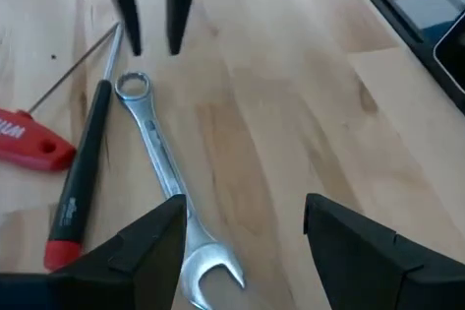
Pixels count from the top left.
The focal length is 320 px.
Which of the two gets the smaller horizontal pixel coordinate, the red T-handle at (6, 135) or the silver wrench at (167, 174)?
the red T-handle
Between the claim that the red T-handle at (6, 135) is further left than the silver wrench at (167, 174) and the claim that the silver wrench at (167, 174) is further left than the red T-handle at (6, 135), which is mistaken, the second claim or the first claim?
the second claim
